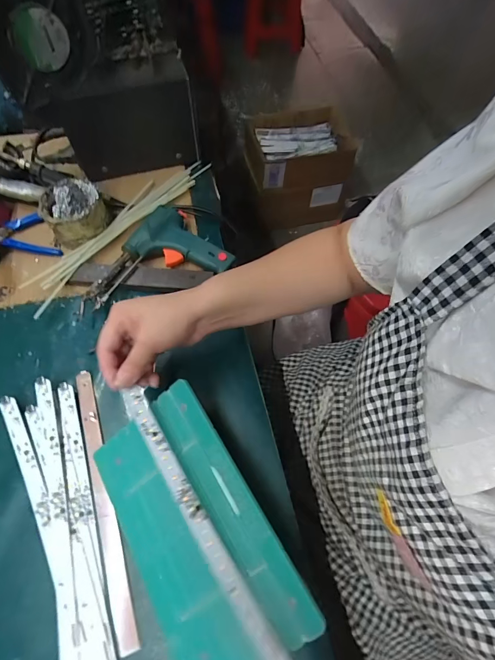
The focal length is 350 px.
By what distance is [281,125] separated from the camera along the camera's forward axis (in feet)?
4.253

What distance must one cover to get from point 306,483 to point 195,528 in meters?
0.247

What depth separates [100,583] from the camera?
0.344 meters

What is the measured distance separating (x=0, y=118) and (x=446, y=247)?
2.467ft

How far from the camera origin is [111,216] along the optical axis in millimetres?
535

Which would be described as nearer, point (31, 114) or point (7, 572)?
point (7, 572)

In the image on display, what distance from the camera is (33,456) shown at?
0.392 metres

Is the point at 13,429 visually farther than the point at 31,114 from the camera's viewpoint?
No

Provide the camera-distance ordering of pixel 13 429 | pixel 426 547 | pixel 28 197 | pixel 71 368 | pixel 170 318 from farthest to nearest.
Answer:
pixel 28 197
pixel 71 368
pixel 13 429
pixel 170 318
pixel 426 547

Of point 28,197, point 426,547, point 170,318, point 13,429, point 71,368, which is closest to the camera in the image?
point 426,547

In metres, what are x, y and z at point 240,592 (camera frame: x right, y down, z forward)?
(-0.005, 0.203, 0.272)

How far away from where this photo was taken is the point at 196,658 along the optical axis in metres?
0.301

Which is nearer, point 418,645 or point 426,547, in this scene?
point 426,547

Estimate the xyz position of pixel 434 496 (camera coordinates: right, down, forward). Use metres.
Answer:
(0.120, 0.107, 0.225)

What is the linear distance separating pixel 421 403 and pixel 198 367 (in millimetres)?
271

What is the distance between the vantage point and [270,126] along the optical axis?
1283mm

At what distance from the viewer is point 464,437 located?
0.218 metres

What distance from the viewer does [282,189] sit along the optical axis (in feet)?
4.126

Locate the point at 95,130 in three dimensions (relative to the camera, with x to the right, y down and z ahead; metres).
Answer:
(-0.218, -0.287, 0.504)

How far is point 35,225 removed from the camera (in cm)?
53.1

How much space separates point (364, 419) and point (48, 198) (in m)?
0.501

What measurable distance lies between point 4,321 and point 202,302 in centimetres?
30.8

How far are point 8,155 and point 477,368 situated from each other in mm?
642
